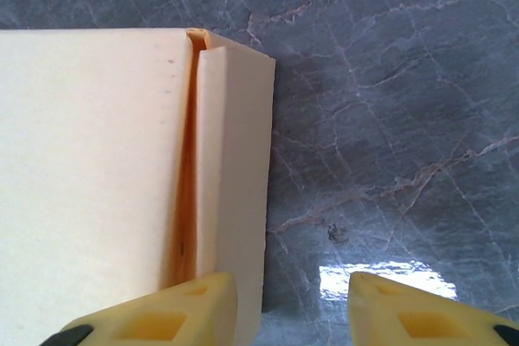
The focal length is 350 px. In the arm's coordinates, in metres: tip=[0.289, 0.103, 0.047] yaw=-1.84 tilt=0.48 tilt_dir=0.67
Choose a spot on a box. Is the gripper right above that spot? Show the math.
Box: pixel (98, 160)
Going straight down, the gripper lands at: (327, 239)
Offset right in the image ≈ -0.048 m
Offset up in the image ≈ 0.034 m
Image right, in the arm's axes = (cos(yaw), sin(yaw)) = (cos(-1.84), sin(-1.84)) = (-0.266, -0.964)
Image up, in the arm's axes = (-sin(yaw), cos(yaw)) = (0.964, -0.266)
Move = offset right × image right + offset up × image up = -0.048 × (-0.266, -0.964) + 0.034 × (0.964, -0.266) = (0.046, 0.037) m
Goal = tip + move = (0.289, 0.103) + (0.046, 0.037) = (0.335, 0.140) m
Length of the move = √(0.046² + 0.037²) = 0.059 m
Lined up (within 0.02 m)? 0.059 ≥ 0.02, so no
